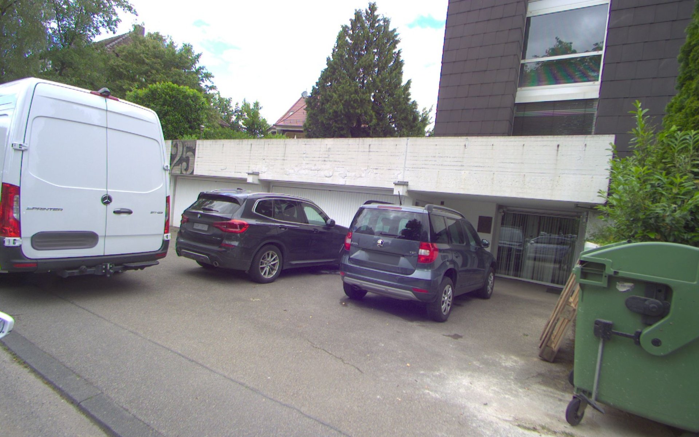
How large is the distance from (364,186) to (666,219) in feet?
23.0

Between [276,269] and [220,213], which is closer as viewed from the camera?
[220,213]

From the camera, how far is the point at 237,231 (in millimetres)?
6132

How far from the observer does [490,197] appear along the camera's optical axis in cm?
840

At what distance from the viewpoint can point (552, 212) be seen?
1003 cm

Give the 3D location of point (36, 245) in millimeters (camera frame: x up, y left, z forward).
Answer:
(-191, 3527, 4032)

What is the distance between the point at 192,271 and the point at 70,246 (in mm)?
2757

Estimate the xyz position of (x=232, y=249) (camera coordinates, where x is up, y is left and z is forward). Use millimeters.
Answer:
(-345, 2000, 6075)

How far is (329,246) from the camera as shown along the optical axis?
26.8ft

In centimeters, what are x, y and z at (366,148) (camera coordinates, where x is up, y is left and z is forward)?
(213, -43, 997)

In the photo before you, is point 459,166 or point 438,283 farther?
point 459,166

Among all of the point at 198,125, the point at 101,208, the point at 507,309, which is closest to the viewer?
the point at 101,208

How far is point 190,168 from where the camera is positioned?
1395 centimetres

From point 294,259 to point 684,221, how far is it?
5.86 metres

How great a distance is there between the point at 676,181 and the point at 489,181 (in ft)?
15.1

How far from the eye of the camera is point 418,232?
5098 mm

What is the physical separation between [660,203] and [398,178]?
5.84 metres

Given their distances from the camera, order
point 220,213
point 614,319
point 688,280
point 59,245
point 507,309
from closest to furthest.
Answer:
point 688,280, point 614,319, point 59,245, point 220,213, point 507,309

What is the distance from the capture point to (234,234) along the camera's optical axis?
19.8 feet

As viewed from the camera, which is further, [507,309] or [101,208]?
[507,309]

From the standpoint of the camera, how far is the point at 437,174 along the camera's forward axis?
29.3ft

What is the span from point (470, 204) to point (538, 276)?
9.08 feet

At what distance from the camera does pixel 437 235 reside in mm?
5096
